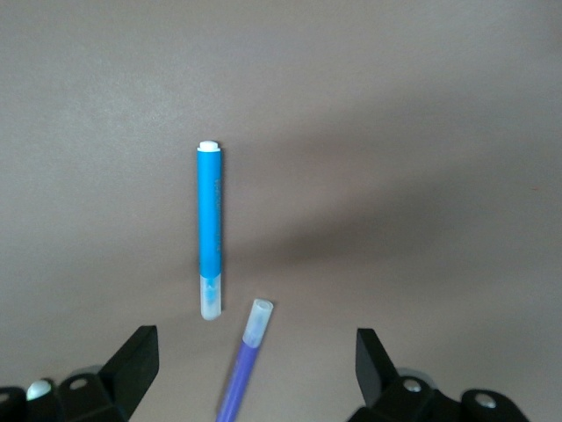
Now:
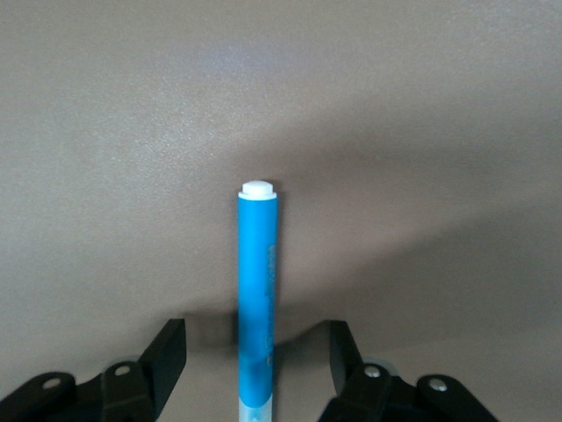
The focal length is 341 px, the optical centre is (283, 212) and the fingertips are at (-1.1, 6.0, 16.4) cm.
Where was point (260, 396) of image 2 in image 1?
[213, 270]
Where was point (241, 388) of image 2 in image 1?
[201, 266]
